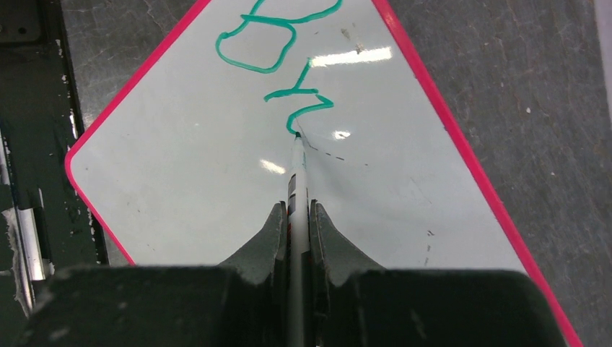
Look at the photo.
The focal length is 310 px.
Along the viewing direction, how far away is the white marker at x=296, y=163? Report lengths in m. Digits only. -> 0.17
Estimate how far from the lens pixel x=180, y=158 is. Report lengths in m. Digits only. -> 0.23
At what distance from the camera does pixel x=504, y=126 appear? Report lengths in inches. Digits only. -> 17
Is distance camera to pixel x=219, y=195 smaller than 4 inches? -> No.
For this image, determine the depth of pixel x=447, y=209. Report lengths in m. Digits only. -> 0.18
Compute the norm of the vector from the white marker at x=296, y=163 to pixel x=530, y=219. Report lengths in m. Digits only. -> 0.42
